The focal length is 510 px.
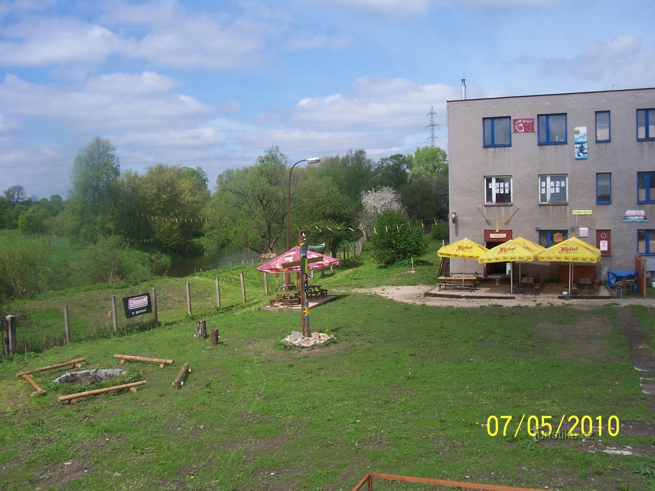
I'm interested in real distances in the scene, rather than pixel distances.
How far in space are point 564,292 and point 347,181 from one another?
180 feet

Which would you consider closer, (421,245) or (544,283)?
(544,283)

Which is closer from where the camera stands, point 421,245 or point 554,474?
point 554,474

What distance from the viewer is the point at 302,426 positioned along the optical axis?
328 inches

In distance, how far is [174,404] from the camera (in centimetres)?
978

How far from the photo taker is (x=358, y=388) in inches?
400

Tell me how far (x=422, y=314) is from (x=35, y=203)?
159ft

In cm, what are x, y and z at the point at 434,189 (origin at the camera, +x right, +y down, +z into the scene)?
(1419, -741, 6806)

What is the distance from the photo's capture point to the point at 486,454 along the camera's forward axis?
22.7ft

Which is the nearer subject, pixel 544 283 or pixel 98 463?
pixel 98 463

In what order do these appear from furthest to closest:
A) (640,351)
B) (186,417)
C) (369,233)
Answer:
(369,233), (640,351), (186,417)

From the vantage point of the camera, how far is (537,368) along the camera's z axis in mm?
11078

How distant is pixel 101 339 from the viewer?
1756 cm

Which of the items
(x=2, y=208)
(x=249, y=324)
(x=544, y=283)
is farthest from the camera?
(x=2, y=208)

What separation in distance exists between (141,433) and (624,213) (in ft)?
77.6

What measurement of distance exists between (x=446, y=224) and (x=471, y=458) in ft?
165

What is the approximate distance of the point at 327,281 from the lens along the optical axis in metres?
33.0

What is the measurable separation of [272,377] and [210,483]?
465 centimetres

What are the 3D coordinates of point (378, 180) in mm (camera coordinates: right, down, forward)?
(7137, -9111, 71875)

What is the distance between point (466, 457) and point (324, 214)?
36709 millimetres

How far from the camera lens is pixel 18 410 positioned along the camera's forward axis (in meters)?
10.0

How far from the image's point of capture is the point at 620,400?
8.91m

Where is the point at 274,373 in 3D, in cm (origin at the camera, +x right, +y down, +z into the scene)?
(-118, 289, 1155)
